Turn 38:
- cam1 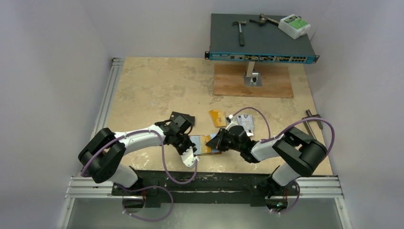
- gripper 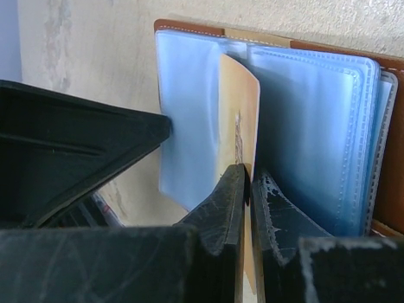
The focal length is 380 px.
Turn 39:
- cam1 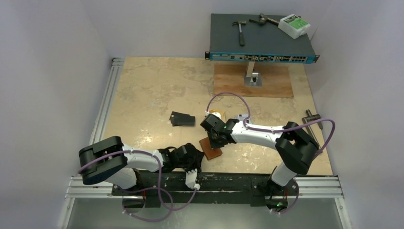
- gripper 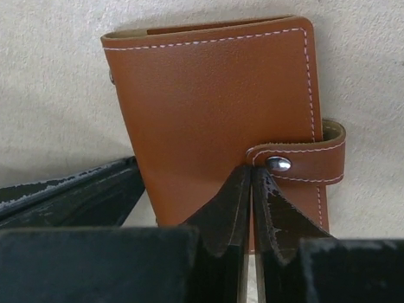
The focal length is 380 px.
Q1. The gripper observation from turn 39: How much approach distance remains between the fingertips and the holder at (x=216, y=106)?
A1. Around 1.4 cm

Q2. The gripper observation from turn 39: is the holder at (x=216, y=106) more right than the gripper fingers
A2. No

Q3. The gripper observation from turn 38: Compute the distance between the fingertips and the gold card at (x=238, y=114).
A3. Around 2.5 cm

